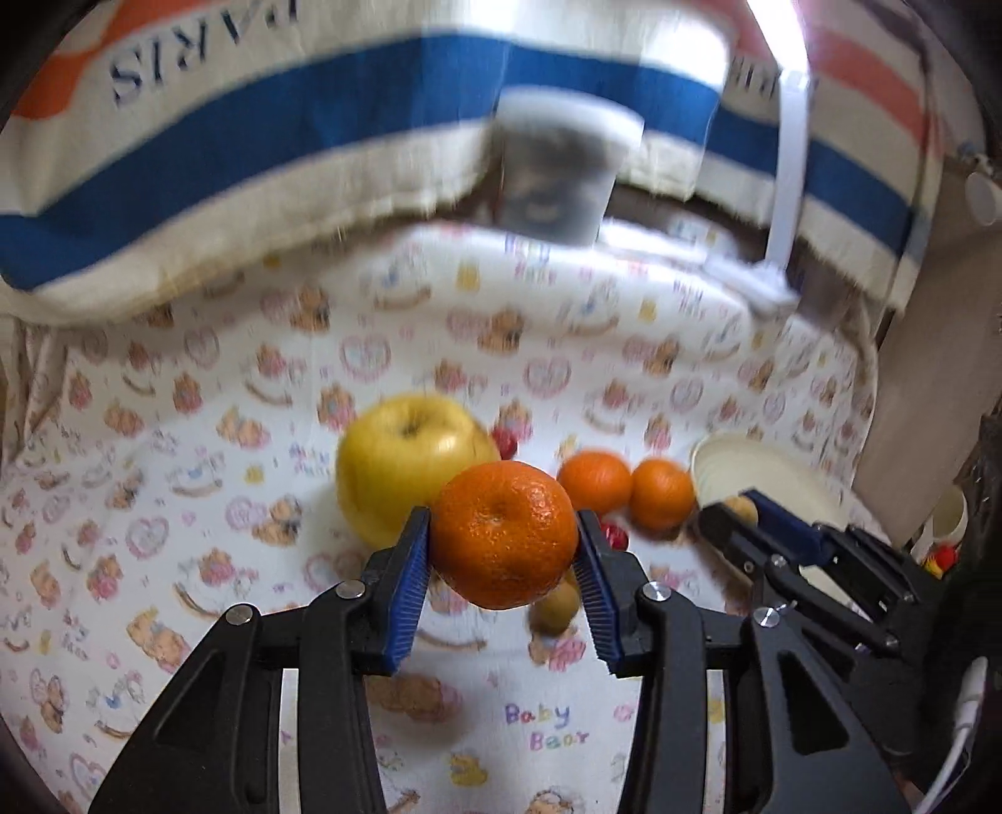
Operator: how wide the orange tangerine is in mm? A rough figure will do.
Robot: About 41 mm.
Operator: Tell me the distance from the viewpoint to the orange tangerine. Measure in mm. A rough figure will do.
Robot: Depth: 96 mm.
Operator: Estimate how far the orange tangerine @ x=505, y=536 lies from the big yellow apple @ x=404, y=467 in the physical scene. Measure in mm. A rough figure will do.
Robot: Roughly 79 mm in a straight line.
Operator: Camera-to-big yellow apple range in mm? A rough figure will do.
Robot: Roughly 162 mm from the viewpoint.
